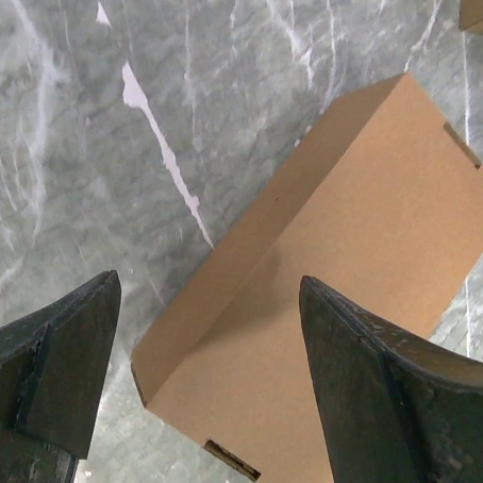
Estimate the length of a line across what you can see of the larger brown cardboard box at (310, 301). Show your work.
Real size: about 17.7 cm
Edge pixels: (211, 445), (440, 114)
Size in the image = sqrt((440 - 211)^2 + (445 - 114)^2) = 402 px
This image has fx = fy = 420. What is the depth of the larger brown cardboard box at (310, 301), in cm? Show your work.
Depth = focal length * real size / size in the image = 420 * 17.7 / 402 = 18.5 cm
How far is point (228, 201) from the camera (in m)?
0.22
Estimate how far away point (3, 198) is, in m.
0.19
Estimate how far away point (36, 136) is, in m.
0.19
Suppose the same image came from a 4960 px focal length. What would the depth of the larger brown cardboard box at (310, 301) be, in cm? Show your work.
Depth = focal length * real size / size in the image = 4960 * 17.7 / 402 = 218.4 cm
